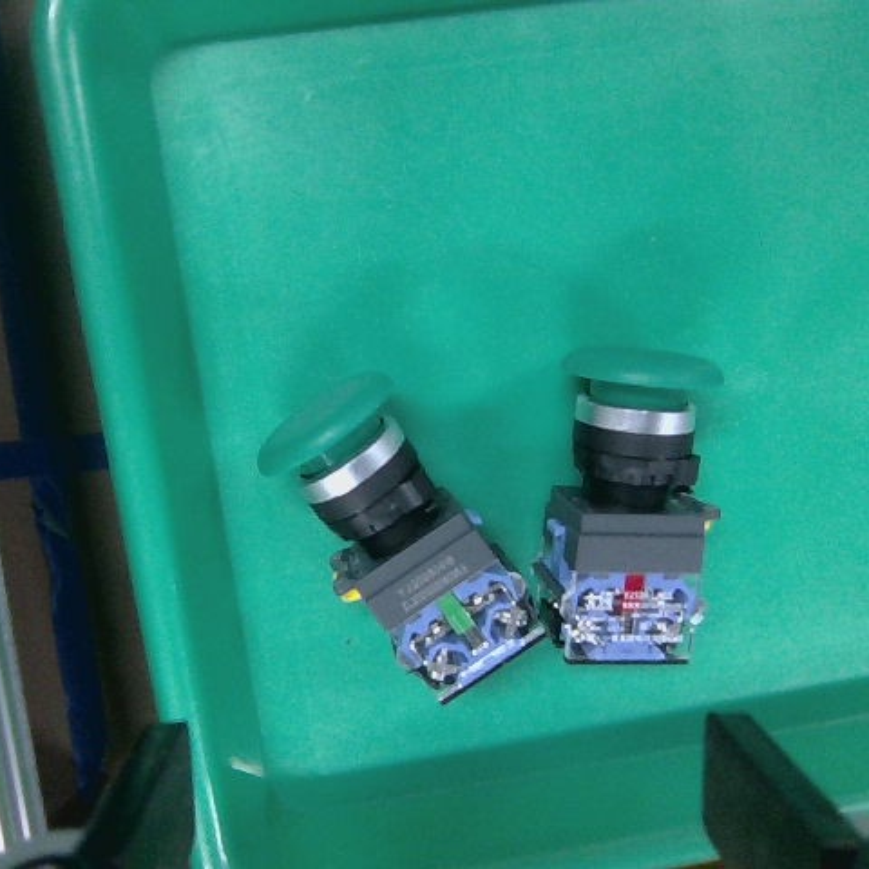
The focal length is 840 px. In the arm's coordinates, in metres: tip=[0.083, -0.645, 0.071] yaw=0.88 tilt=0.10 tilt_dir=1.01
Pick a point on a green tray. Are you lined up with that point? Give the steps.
Green tray: pixel (439, 194)
Where the gripper would land: (410, 650)
Error right in the picture ≈ 0.013 m
Error up in the picture ≈ 0.113 m
Picture right, in the arm's axes = (cos(yaw), sin(yaw)) = (cos(0.88), sin(0.88)) = (0.637, 0.771)
Picture up, in the arm's axes = (-sin(yaw), cos(yaw)) = (-0.771, 0.637)
Move = error right × picture right + error up × picture up = 0.013 × (0.637, 0.771) + 0.113 × (-0.771, 0.637) = (-0.079, 0.082) m
New position = tip + move = (0.083, -0.645) + (-0.079, 0.082) = (0.004, -0.563) m
Distance to move = √((-0.079)² + 0.082²) = 0.114 m
Lined up (within 0.02 m)? 0.114 ≥ 0.02, so no
